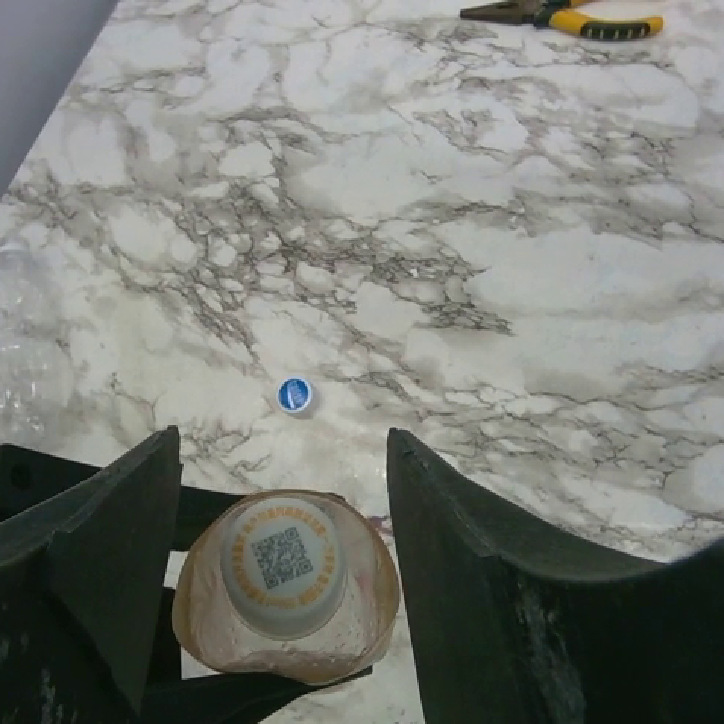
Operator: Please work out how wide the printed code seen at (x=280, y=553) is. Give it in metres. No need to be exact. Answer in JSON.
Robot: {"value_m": 0.01}
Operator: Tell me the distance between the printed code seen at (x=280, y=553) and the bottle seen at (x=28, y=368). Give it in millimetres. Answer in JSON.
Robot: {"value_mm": 505}
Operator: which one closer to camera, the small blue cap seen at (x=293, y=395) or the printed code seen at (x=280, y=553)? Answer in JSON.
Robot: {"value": "printed code"}
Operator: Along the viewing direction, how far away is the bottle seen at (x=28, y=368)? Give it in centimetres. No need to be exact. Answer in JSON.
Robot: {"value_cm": 57}
